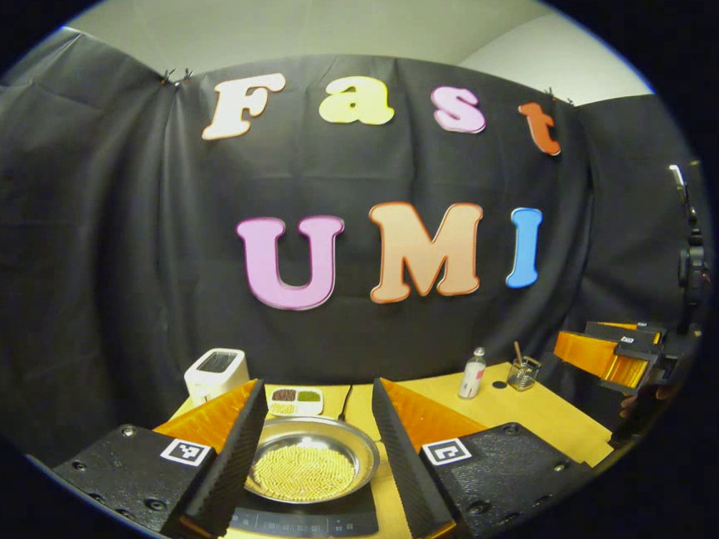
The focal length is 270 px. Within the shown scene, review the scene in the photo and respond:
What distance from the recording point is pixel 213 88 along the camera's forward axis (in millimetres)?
619

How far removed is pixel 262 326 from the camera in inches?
29.29

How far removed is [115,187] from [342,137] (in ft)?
2.265

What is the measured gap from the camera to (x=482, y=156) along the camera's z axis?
2.281ft

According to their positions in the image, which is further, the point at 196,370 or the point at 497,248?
the point at 497,248

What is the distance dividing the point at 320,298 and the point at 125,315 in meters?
0.593

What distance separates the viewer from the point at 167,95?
596 millimetres

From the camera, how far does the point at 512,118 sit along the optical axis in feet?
2.212

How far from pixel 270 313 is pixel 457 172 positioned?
2.390ft

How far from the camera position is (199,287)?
2.333 ft

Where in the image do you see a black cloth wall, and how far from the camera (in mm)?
[119, 235], 513 mm

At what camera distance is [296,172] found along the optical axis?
0.679m

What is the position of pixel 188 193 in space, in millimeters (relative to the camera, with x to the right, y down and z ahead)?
(-521, -270, 665)

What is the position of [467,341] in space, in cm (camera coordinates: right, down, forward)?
(36.3, 26.6, 79.8)

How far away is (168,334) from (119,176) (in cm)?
61.2

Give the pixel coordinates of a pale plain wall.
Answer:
(320, 20)

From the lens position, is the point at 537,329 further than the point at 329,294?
Yes

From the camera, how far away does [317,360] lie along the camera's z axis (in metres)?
0.773
